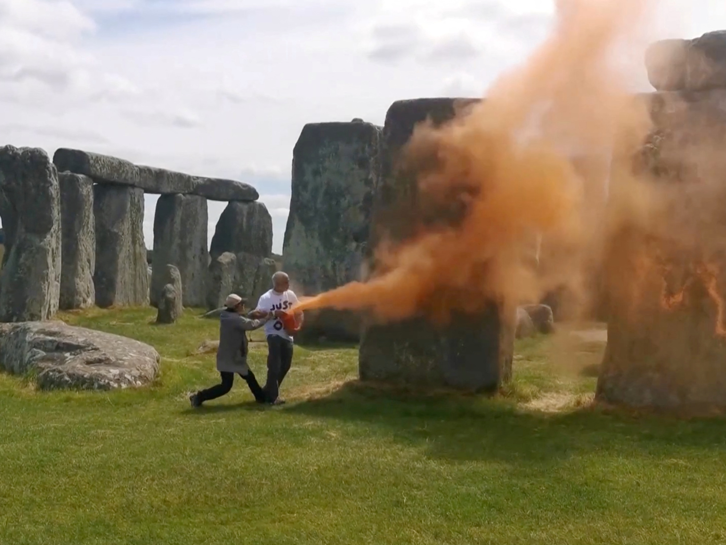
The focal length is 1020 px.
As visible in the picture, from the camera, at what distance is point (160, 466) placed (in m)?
8.02

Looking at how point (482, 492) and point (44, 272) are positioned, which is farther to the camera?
point (44, 272)

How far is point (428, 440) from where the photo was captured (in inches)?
360

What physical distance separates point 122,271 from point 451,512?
19498 mm

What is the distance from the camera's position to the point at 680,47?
10.6 metres

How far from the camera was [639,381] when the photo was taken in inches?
409

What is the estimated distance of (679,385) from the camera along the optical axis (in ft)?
33.6

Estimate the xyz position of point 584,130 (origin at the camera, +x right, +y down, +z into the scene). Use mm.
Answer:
(2445, -1567, 11166)

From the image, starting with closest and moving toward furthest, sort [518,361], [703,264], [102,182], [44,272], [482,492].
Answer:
[482,492], [703,264], [518,361], [44,272], [102,182]

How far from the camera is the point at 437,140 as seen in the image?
1150 cm

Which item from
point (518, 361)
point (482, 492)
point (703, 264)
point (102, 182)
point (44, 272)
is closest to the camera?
point (482, 492)

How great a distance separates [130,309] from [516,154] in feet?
50.0

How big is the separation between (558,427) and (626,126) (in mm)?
3258

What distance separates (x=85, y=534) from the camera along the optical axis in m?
6.48

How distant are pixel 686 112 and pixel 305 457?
5.22 metres

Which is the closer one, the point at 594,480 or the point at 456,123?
the point at 594,480

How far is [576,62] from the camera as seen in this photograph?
36.6 ft

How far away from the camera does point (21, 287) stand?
60.5 feet

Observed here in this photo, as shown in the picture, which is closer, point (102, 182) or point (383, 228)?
point (383, 228)

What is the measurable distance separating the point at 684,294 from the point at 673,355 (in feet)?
2.04

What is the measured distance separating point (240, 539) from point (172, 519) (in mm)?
624

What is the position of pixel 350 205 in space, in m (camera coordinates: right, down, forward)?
(-0.24, -1.38, 20.94)

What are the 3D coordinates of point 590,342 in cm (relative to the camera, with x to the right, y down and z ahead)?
(396, 121, 1762)
